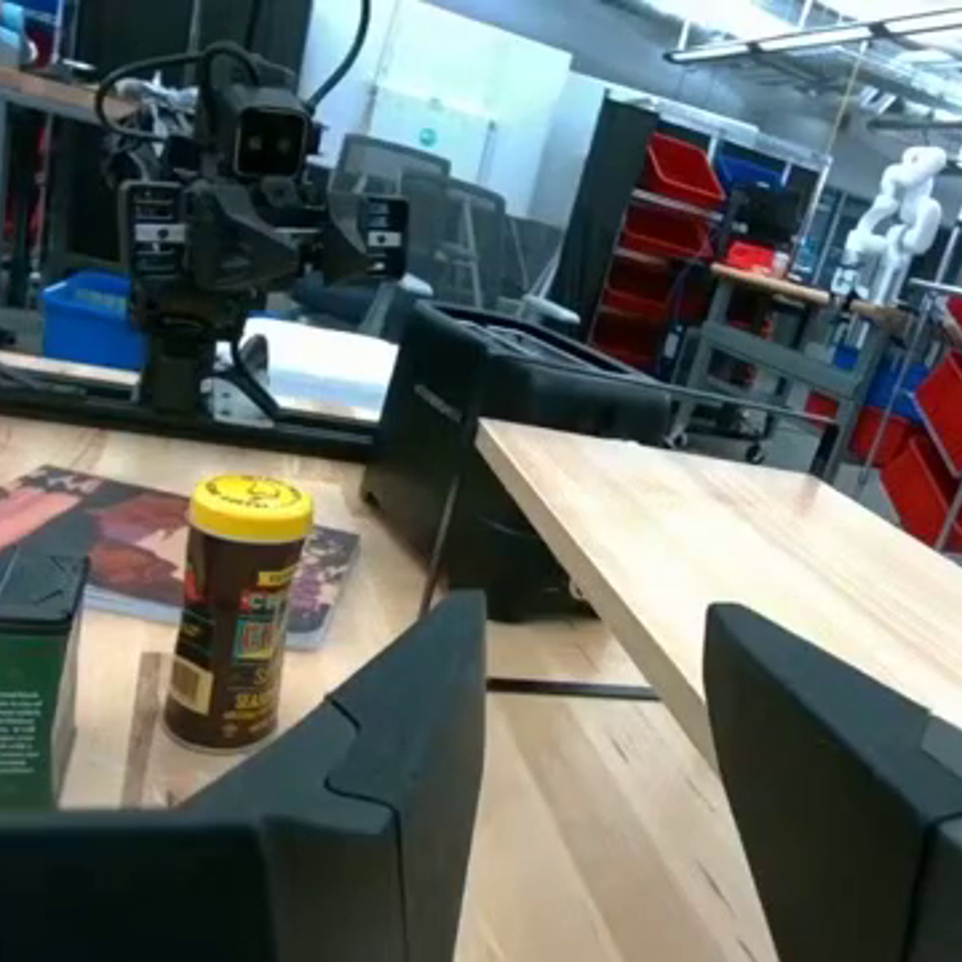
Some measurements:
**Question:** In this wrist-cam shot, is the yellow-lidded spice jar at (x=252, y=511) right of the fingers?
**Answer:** No.

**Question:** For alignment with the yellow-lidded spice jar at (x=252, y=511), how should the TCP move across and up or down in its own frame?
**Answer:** It's 116 millimeters left and 71 millimeters down.

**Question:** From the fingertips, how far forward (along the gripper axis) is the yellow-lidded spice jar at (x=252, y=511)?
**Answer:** 214 millimeters more.

